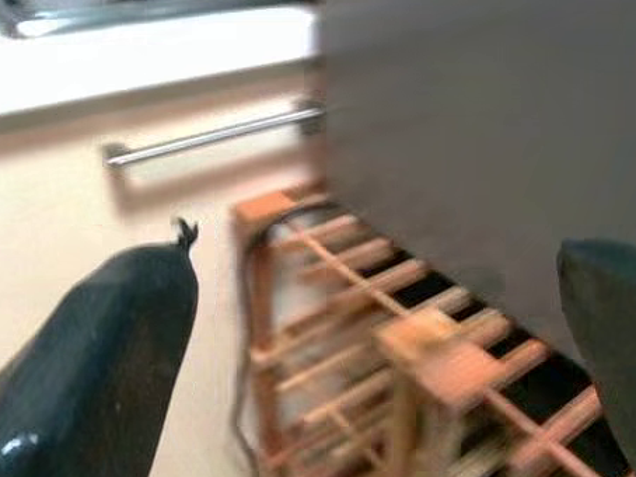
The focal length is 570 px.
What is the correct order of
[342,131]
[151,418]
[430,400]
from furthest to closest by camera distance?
[342,131] > [430,400] > [151,418]

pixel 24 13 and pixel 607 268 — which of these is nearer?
pixel 607 268

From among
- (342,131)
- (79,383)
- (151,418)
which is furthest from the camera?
(342,131)

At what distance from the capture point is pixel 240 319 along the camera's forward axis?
0.61 meters

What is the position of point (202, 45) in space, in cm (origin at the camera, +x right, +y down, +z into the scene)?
(-8.7, -14.4, 42.2)

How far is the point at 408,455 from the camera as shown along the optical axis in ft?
1.42

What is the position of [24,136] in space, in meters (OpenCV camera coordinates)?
(-0.202, -0.070, 0.393)

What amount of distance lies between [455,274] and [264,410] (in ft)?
1.13

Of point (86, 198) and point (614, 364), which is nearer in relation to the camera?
point (614, 364)

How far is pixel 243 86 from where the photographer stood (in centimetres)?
46.8

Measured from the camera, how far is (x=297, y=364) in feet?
2.12

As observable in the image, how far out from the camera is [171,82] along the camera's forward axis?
0.42 metres

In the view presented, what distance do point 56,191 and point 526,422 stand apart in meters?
0.36

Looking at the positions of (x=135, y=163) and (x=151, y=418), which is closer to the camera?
(x=151, y=418)

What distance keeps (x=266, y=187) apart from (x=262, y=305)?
127 millimetres

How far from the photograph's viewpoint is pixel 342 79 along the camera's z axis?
47.6 centimetres

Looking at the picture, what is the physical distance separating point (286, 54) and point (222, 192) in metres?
0.14

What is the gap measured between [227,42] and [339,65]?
0.10 meters

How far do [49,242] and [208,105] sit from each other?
0.16 m

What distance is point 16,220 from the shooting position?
421 millimetres

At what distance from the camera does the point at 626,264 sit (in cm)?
8.5

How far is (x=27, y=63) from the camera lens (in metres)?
0.36

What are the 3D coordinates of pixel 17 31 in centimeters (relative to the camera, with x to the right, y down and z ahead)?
(-21.1, -14.5, 39.4)
